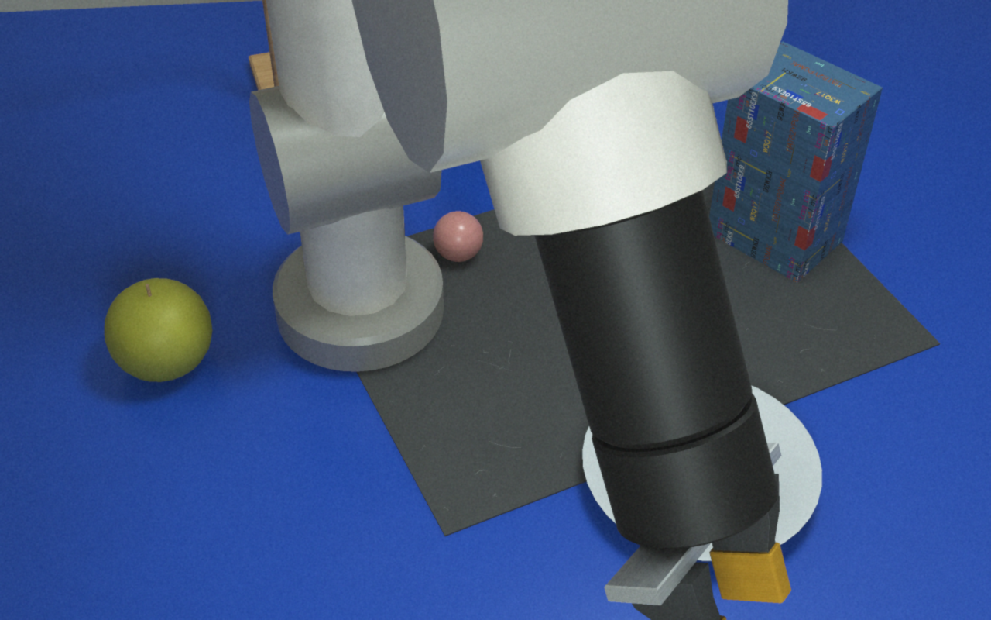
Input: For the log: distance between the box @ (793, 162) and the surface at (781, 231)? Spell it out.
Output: Three inches.
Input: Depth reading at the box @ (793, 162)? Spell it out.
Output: Thirty-eight inches.
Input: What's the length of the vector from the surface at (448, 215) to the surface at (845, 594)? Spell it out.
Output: Sixteen inches.
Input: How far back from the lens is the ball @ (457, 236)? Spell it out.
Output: Forty inches.
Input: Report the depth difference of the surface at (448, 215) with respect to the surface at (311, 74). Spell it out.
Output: Eight inches.
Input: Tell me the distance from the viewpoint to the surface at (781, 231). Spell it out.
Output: Forty inches.
